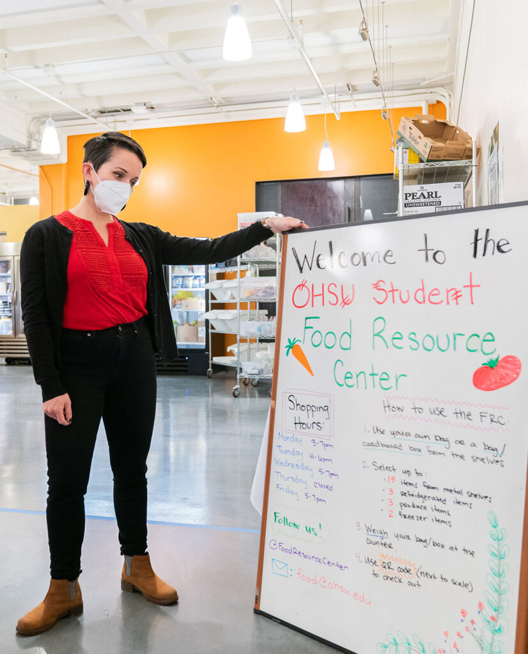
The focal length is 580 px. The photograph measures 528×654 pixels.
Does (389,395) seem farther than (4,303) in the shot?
No

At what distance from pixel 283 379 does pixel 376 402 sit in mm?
349

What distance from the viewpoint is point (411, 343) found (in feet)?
5.20

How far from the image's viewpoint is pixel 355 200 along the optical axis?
8.64m

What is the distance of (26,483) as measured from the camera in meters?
3.48

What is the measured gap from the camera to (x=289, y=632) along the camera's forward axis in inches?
72.9

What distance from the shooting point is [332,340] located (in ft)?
5.78

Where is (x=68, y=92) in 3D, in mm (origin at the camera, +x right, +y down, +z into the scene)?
(-2833, -3388, 8359)

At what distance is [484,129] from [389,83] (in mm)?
4929

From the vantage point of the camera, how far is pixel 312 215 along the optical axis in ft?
29.0

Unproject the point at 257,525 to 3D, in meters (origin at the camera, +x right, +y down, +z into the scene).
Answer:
(-0.03, 0.96, 2.79)

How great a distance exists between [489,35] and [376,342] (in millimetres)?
2276

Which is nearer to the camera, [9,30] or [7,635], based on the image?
[7,635]

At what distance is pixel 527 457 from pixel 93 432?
1312mm

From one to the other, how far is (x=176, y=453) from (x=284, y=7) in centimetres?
445

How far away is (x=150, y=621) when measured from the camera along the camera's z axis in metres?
1.94

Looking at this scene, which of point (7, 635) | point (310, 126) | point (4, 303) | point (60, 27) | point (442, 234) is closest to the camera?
point (442, 234)

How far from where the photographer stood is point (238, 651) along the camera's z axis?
69.4 inches

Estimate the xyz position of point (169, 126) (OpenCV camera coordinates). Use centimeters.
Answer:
(-153, -324, 933)

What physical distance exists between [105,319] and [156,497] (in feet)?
5.46

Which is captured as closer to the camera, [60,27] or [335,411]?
[335,411]

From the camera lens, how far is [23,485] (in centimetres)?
346

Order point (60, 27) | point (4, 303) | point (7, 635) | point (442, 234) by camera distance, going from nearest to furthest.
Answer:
point (442, 234) → point (7, 635) → point (60, 27) → point (4, 303)
